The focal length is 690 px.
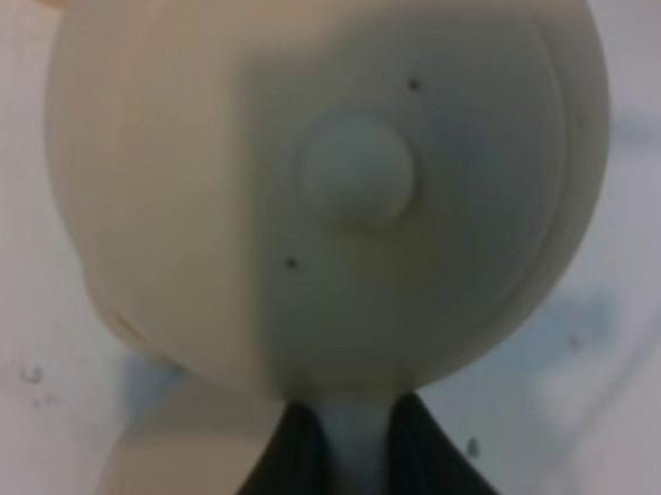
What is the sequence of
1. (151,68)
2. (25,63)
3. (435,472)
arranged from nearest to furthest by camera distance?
(435,472) < (151,68) < (25,63)

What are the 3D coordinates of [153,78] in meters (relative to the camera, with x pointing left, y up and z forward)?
(0.036, 0.034, 0.141)

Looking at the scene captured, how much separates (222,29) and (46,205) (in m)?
0.11

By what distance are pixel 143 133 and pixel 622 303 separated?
0.24 meters

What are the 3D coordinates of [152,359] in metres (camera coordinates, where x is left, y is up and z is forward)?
(0.060, -0.038, 0.233)

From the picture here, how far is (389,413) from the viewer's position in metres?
0.11

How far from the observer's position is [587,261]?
0.30m

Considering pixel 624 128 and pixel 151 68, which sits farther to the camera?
pixel 624 128

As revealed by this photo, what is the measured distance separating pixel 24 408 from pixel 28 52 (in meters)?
0.11

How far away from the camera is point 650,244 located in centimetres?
31.7

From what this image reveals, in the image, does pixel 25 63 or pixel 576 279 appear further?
pixel 576 279

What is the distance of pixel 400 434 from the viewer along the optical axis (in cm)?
10.0

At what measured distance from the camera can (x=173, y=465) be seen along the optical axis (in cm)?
23.4

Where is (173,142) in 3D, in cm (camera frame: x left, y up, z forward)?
(3.2, 2.2, 14.2)

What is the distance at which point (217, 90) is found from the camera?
14.2 cm

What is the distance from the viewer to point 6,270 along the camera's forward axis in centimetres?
21.5

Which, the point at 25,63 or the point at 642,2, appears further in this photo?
the point at 642,2

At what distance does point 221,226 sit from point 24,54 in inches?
4.48

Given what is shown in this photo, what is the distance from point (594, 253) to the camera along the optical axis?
1.001 feet

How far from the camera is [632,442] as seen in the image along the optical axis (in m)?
0.32

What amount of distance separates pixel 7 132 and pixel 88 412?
9.2 cm

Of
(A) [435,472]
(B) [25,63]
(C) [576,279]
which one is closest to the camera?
(A) [435,472]

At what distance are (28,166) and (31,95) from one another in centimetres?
2.2
